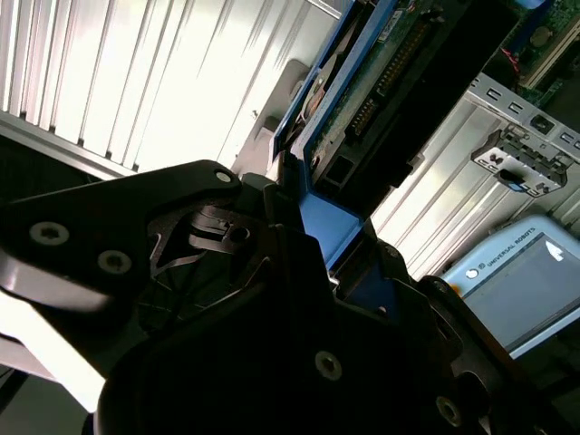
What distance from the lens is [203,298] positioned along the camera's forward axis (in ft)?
5.530

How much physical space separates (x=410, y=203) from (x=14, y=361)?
506 millimetres

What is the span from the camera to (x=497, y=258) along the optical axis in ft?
1.703

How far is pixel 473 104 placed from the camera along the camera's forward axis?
0.449m

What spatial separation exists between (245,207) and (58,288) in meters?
0.060

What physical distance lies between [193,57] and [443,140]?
33.7cm

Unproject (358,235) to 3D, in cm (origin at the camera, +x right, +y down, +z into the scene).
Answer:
(2.7, 0.7, 13.7)

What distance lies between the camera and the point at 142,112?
0.473 meters

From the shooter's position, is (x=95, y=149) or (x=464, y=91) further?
(x=95, y=149)

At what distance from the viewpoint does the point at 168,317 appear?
179.1cm

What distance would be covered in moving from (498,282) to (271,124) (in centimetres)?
41.6

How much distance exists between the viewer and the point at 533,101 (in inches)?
16.71

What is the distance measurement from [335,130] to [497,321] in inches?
23.04

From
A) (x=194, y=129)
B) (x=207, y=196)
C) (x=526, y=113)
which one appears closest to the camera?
(x=207, y=196)

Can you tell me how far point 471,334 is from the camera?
0.352 feet

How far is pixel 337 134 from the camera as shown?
0.451ft

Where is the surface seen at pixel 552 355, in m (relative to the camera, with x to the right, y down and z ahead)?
(1.394, 0.741, 1.874)

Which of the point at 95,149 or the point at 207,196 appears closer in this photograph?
the point at 207,196

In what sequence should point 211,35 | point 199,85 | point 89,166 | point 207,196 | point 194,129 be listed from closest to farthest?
point 207,196 < point 211,35 < point 199,85 < point 194,129 < point 89,166

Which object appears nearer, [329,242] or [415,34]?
[415,34]

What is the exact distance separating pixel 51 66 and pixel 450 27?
1.660 feet

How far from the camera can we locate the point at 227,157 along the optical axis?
499 millimetres

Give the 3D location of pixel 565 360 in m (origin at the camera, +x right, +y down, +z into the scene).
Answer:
(1.461, 0.762, 1.870)
